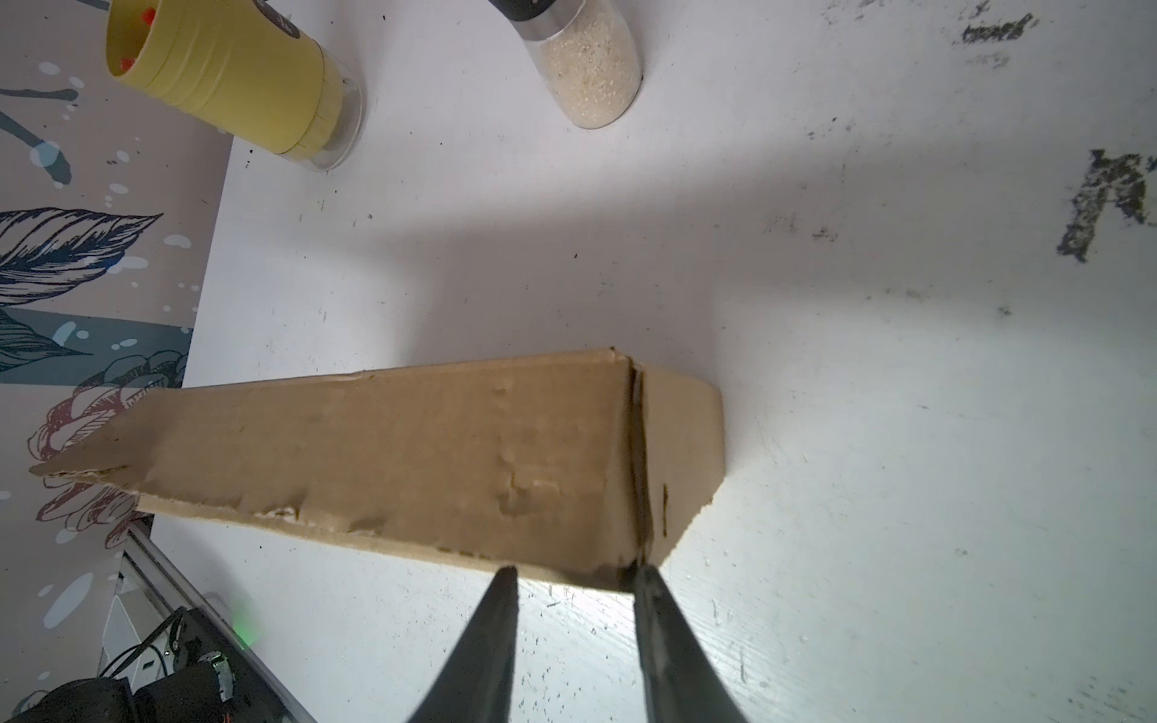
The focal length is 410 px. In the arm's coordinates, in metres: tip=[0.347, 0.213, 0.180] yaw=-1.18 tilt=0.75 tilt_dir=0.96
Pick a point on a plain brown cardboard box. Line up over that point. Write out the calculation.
Plain brown cardboard box: pixel (544, 463)
Where the gripper would land: (699, 484)
Gap right in the image ≈ -0.003 m
Gap up in the image ≈ 0.027 m
Image right, in the arm's axes = (cos(yaw), sin(yaw)) = (cos(-1.18), sin(-1.18)) = (0.381, -0.925)
Image up, in the arm's axes = (-sin(yaw), cos(yaw)) = (0.925, 0.381)
Move = gap right × image right + gap up × image up = -0.003 × (0.381, -0.925) + 0.027 × (0.925, 0.381) = (0.024, 0.013) m
Goal = tip + move = (0.347, 0.213) + (0.024, 0.013) = (0.371, 0.226) m
Length of the move = √(0.024² + 0.013²) = 0.027 m
Already lined up (within 0.02 m)? 0.027 ≥ 0.02, so no
